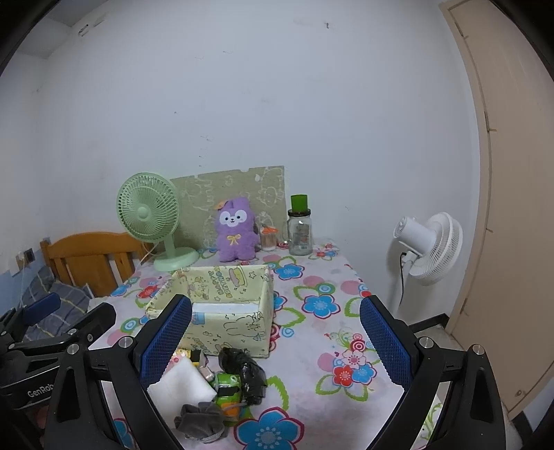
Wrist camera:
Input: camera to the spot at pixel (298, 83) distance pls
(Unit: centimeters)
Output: 61.7cm.
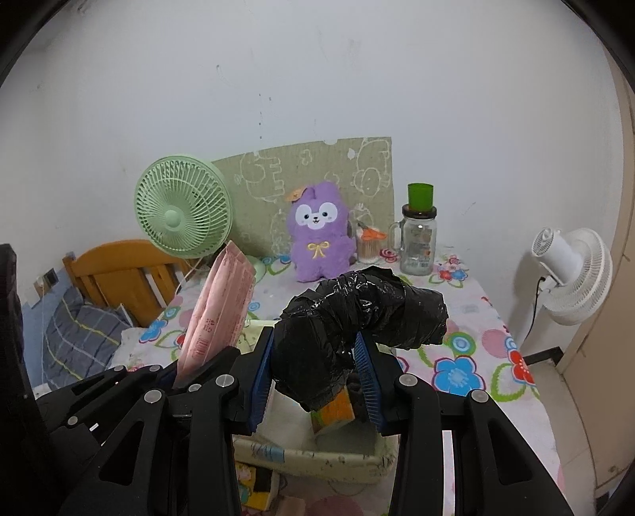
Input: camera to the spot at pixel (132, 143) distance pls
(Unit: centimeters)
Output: 50.8cm.
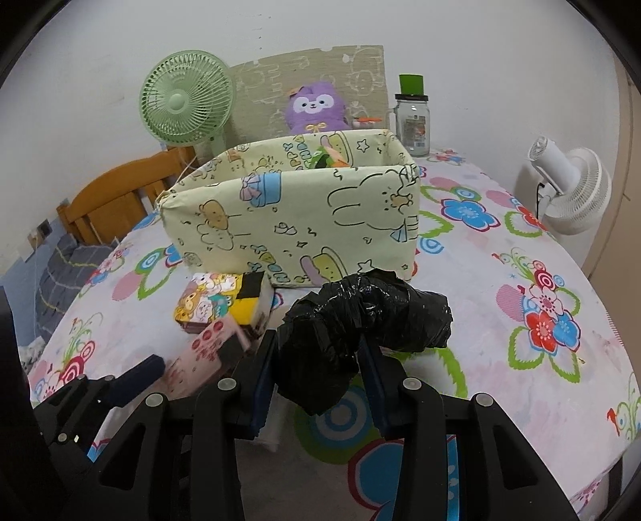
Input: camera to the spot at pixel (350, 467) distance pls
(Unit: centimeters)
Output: 9.8cm.
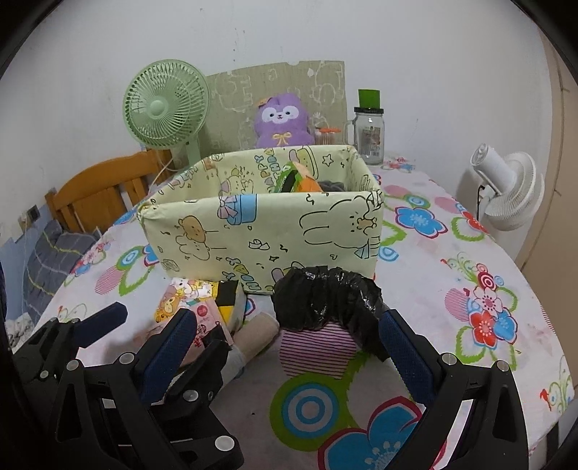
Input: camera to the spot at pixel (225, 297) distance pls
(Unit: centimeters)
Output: 17.1cm.
